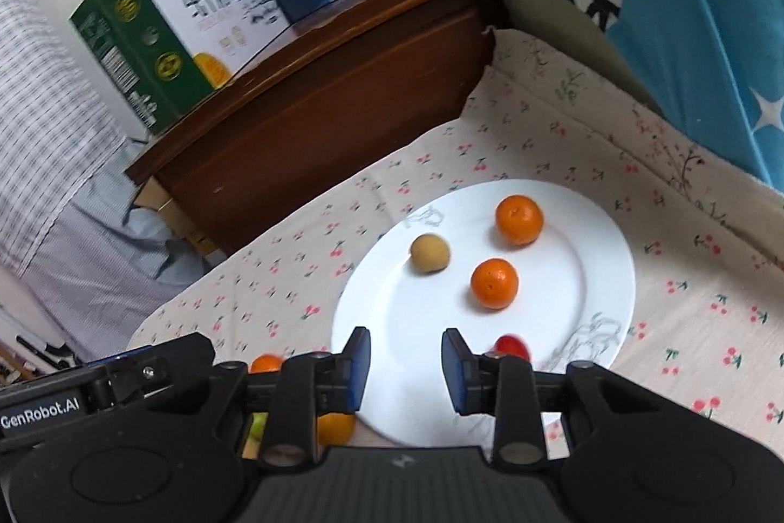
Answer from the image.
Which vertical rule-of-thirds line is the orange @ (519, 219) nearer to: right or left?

Right.

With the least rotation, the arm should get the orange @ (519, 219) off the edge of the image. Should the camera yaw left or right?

Left.

